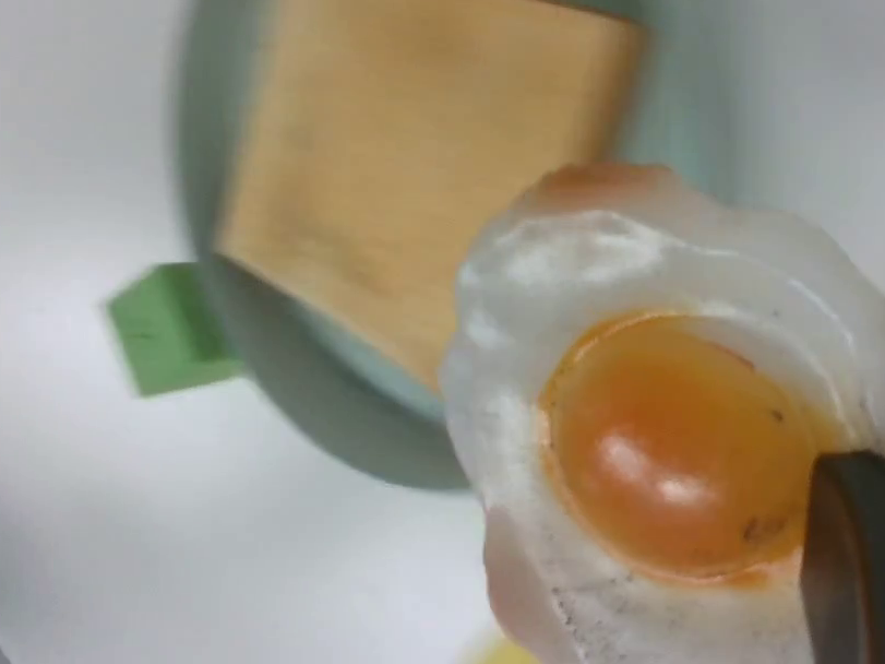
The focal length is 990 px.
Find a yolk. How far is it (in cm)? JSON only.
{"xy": [681, 447], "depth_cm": 11.4}
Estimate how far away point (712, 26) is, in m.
0.24
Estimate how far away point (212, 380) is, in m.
0.34
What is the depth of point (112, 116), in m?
0.37
